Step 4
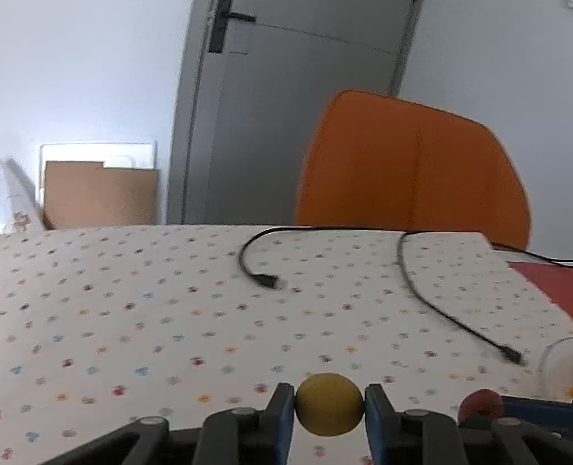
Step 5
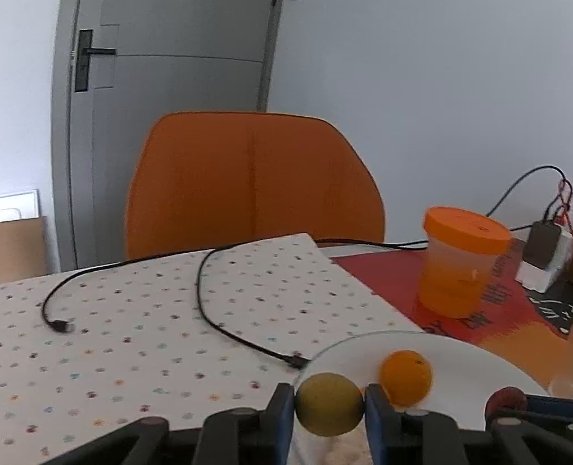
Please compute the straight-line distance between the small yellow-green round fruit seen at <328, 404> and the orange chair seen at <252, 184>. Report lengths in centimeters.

62.2 cm

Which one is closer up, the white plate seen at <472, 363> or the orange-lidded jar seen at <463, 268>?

the white plate

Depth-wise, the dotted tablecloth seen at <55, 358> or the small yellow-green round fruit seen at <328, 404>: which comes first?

the small yellow-green round fruit

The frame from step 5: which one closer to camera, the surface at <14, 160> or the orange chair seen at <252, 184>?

the orange chair seen at <252, 184>

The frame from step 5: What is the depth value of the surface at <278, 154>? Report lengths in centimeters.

74.8 cm

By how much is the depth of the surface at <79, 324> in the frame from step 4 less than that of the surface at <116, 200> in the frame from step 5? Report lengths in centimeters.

126.2 cm

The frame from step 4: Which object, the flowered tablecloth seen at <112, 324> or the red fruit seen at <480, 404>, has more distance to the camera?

the flowered tablecloth

